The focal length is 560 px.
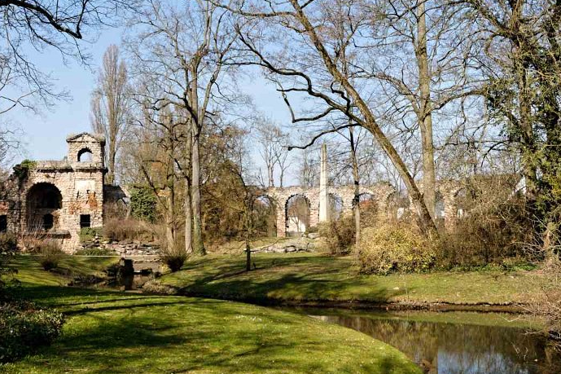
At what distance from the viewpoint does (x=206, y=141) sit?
3970 cm

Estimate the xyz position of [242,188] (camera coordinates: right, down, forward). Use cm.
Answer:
(-268, 16, 3932)

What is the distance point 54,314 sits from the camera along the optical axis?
1028 cm

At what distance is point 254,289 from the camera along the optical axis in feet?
70.0

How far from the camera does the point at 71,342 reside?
8.92m

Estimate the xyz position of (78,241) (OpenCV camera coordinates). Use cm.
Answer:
(-1457, 397, 4027)

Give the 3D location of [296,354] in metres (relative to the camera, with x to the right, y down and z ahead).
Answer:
(0.27, 2.81, 9.28)

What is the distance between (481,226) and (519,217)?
1.37 metres

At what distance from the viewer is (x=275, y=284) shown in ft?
71.1

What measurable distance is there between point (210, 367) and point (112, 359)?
1.47 metres

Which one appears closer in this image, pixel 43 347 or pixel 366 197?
pixel 43 347

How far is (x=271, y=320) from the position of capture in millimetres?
12474

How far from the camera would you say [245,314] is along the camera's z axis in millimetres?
13078

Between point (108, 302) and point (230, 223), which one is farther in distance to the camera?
point (230, 223)

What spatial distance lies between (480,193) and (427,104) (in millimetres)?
3712

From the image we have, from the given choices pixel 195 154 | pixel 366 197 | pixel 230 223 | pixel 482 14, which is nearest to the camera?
pixel 482 14

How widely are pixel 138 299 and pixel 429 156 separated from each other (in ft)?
43.9

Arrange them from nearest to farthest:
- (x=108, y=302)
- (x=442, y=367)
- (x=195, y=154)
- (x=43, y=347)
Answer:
(x=43, y=347) < (x=442, y=367) < (x=108, y=302) < (x=195, y=154)

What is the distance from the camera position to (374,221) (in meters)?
25.0

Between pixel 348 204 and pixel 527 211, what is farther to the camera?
pixel 348 204

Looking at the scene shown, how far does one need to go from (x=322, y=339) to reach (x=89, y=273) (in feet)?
64.9

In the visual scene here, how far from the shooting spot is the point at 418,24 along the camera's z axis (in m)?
23.4

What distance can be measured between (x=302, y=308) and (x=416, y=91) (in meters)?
9.14
